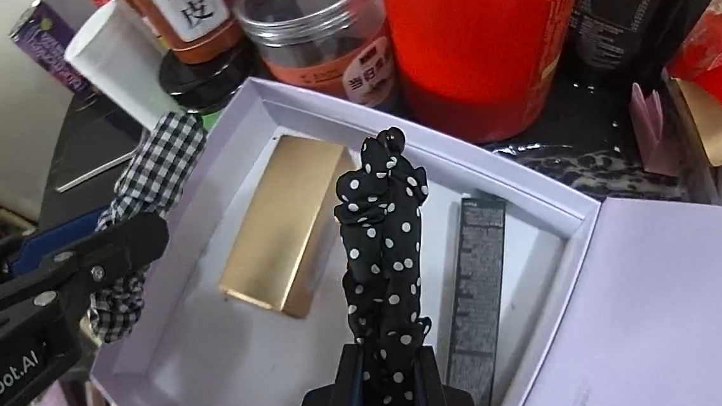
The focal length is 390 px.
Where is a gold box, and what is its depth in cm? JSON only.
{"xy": [281, 248], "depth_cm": 20.3}
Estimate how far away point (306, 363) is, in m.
0.224
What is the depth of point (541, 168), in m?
0.237
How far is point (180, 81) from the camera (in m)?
0.210
